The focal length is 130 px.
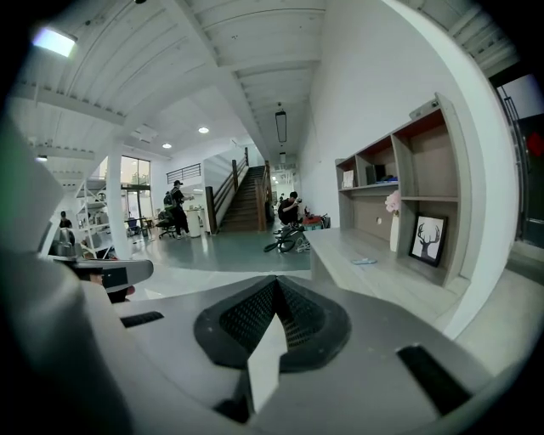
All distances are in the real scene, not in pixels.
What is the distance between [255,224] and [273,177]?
189.9cm

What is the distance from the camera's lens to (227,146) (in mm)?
3844

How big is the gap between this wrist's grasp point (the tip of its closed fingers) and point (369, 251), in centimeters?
67.8

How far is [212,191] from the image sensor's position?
3.291 m

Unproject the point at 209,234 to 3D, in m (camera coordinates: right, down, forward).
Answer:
(-1.899, 0.581, 3.387)

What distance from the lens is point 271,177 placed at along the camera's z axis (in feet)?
14.387

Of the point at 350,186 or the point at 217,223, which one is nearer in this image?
the point at 350,186

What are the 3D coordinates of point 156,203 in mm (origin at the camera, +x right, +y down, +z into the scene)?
(-4499, -386, 3797)

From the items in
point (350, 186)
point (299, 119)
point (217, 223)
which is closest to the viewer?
point (350, 186)

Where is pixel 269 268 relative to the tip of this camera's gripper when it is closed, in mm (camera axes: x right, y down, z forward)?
(-74, 569, 1267)

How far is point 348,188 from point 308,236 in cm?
46.8

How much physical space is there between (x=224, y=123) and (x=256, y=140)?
3.202ft

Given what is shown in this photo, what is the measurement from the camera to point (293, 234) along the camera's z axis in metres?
2.277

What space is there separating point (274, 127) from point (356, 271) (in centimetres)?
338.0

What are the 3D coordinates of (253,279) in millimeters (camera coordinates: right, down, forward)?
(-18, 54, 96)

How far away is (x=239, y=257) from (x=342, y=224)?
141.0 cm

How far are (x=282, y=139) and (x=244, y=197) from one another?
2.107m

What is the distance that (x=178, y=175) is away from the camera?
387.1 centimetres

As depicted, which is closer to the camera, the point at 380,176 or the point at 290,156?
the point at 380,176

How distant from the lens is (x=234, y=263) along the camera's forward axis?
1.565 m

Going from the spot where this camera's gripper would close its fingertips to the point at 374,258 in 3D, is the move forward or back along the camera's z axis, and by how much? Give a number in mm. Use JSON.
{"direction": "forward", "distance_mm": 383}

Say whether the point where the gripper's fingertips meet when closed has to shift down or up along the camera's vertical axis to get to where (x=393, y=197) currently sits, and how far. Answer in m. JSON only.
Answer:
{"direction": "up", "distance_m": 0.129}

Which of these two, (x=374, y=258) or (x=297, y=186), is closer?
(x=374, y=258)

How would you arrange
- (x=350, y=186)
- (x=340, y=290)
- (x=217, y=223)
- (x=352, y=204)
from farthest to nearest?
(x=217, y=223) > (x=352, y=204) > (x=350, y=186) > (x=340, y=290)

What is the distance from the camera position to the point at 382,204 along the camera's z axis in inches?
26.04

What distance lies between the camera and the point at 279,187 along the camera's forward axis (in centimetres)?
437.2

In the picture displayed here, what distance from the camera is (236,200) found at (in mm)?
4061
